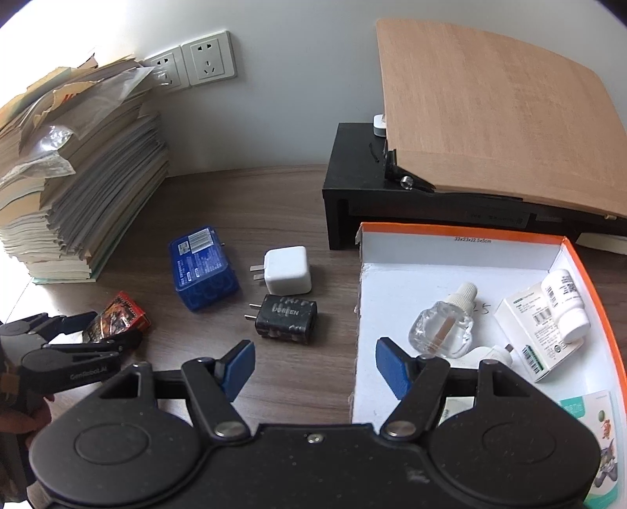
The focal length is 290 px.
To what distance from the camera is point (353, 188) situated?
251mm

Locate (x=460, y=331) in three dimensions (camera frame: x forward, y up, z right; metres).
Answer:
(0.199, -0.043, 0.109)

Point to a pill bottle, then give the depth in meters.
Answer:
[566, 302], 0.166 meters

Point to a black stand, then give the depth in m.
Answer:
(392,196), 0.247 m

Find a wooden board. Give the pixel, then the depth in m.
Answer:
(490, 114), 0.233 m

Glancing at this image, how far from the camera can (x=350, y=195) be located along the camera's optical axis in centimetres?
25.5

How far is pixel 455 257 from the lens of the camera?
26.3 centimetres

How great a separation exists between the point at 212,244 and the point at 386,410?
8.86 inches

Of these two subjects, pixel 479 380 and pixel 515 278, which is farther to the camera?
pixel 515 278

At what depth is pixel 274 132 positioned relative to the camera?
0.431 metres

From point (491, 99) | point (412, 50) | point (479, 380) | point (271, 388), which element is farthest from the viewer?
point (412, 50)

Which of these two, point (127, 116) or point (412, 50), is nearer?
point (412, 50)

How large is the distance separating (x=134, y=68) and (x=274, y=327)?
17.54 inches

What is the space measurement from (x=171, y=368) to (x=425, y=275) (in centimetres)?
25.2

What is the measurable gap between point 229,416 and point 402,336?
0.193 m

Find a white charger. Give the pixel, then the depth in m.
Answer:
(286,270), 0.259 m

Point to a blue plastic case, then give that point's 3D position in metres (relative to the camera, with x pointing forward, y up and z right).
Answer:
(204, 266), at (0.266, 0.007, -0.107)

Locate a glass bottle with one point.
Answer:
[441,325]

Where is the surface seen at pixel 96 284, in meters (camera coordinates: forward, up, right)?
(0.317, -0.014, -0.300)

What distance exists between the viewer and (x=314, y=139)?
0.430 metres

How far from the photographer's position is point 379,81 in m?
0.344

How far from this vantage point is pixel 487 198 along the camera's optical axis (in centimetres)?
22.1

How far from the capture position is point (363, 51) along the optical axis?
316 mm
